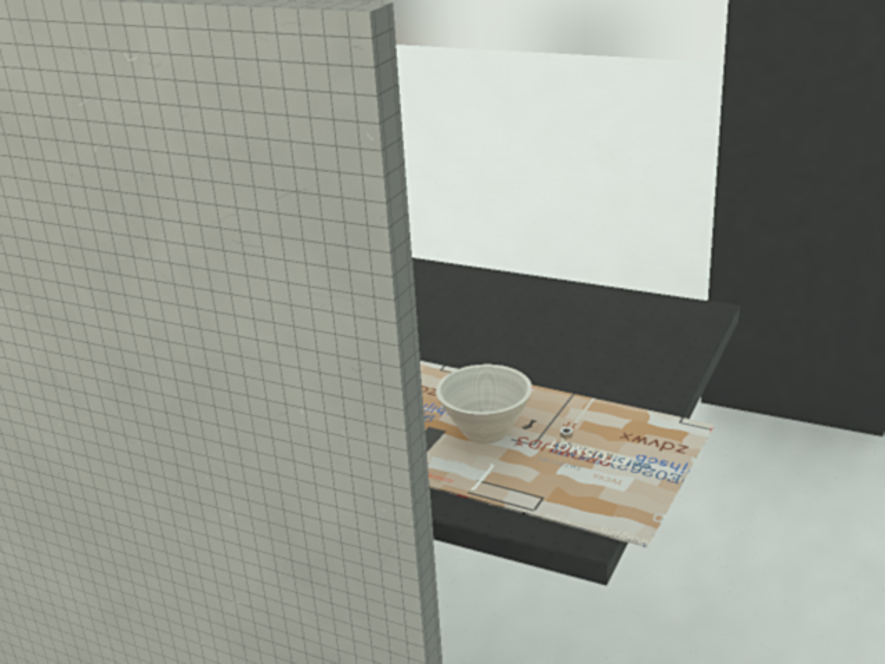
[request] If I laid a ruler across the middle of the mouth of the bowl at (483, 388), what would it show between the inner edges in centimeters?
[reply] 9.6 centimeters.
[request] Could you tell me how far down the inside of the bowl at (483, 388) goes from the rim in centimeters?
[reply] 5.2 centimeters.
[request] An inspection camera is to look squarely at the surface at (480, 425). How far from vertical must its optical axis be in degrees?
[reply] 64 degrees.
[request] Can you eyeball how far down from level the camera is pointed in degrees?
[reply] 28 degrees.
